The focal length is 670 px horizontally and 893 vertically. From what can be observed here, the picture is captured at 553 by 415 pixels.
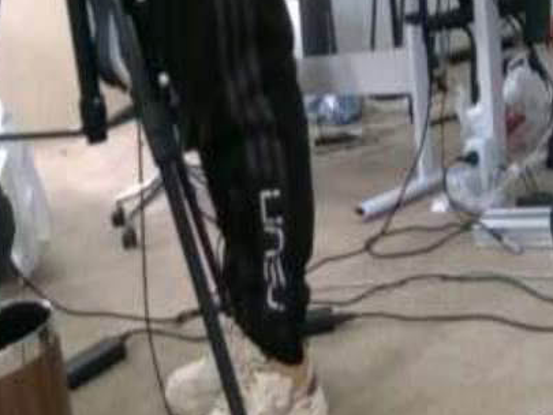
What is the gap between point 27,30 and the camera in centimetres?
451.9

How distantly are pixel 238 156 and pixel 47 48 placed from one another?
3970mm

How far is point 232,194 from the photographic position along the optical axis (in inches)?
39.01

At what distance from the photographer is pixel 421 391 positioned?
44.32 inches

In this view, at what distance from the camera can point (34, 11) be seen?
4532 mm

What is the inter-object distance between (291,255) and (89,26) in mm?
407

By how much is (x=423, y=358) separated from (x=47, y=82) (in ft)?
12.84

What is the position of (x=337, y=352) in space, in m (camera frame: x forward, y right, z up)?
(1.293, 0.115, -0.210)

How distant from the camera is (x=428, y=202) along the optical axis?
198.7 cm

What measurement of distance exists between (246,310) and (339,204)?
114.2 cm

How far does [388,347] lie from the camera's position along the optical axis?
4.202ft

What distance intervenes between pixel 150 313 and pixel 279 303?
2.289 ft

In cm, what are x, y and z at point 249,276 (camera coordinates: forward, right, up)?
(102.1, -4.5, -7.9)

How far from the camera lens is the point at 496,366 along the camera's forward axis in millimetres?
1147

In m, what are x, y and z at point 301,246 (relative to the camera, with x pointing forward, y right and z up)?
(1.023, 0.035, -0.044)

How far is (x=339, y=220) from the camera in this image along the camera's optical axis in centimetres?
199.7

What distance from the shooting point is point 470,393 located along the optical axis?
3.588 ft
